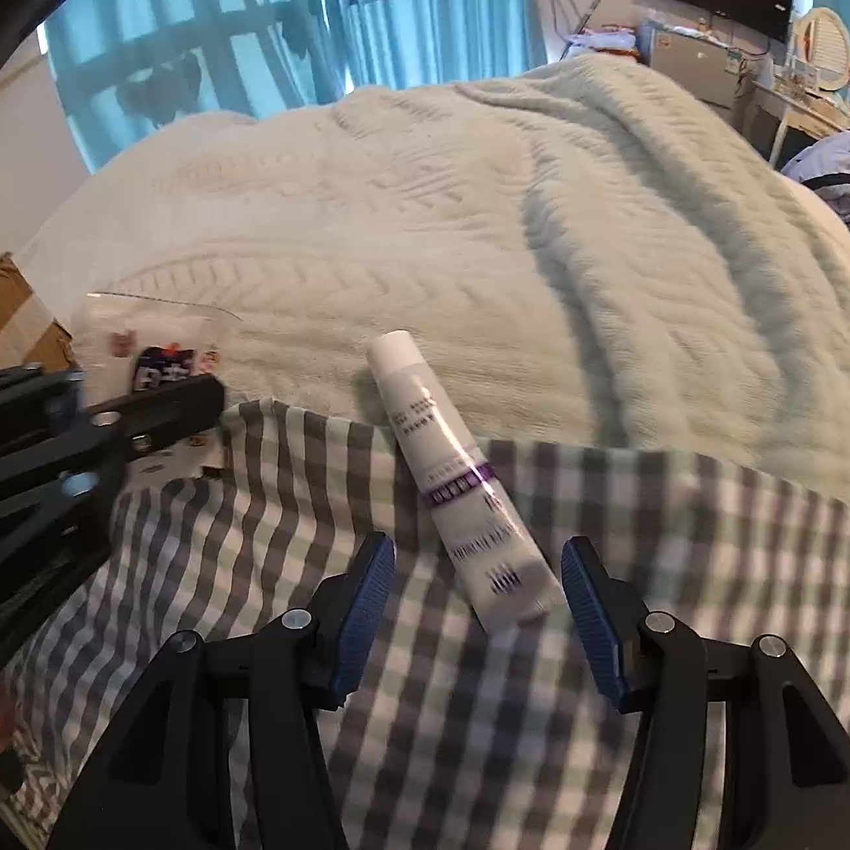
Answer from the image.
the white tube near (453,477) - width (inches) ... 1.0
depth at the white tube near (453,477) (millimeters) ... 135
